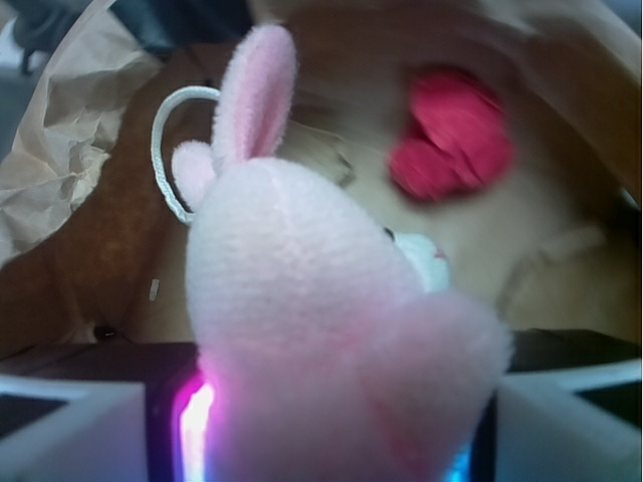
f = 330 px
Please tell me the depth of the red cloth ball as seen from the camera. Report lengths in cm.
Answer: 13.9cm
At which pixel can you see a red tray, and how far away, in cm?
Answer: red tray not visible
